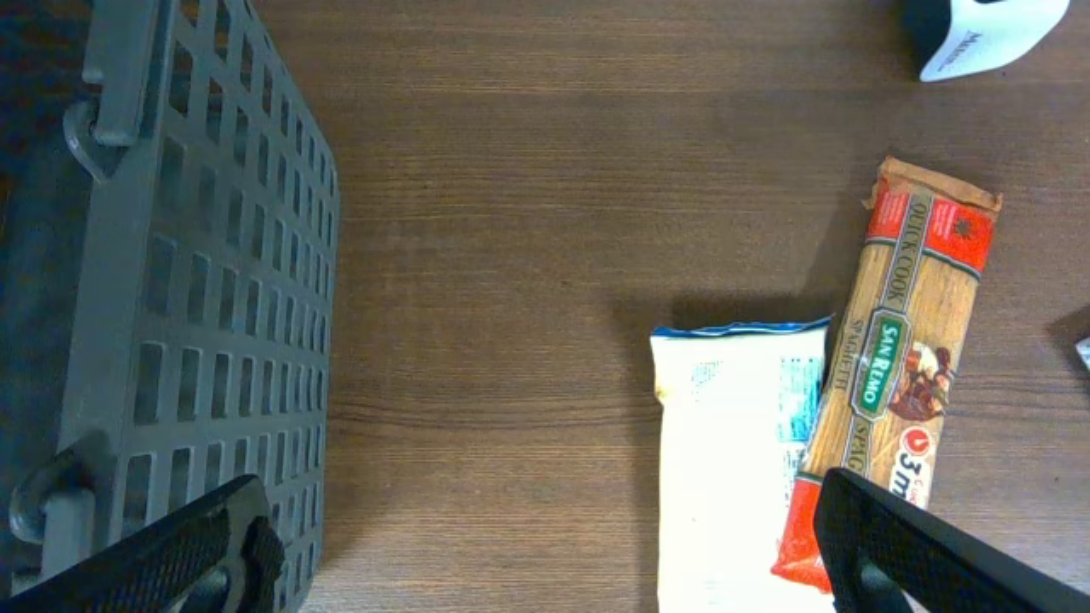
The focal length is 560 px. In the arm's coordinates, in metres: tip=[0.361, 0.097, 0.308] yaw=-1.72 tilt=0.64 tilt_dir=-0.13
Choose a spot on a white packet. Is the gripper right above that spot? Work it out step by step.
White packet: pixel (736, 372)
Spot straight below the gripper: (553, 435)
Error right in the image: about 0.127 m
Error up in the image: about 0.045 m
Image right, in the arm's axes = (cos(yaw), sin(yaw)) = (cos(-1.72), sin(-1.72)) = (-0.149, -0.989)
Image up, in the arm's axes = (-sin(yaw), cos(yaw)) = (0.989, -0.149)
Move = error right * image right + error up * image up = 0.127 * (-0.149, -0.989) + 0.045 * (0.989, -0.149) = (0.026, -0.132) m
Target = tip + move = (0.361, 0.097) + (0.026, -0.132) = (0.387, -0.035) m
Length of the move = sqrt(0.026^2 + (-0.132)^2) = 0.135 m
Lined up (within 0.02 m)? 0.135 >= 0.02, so no
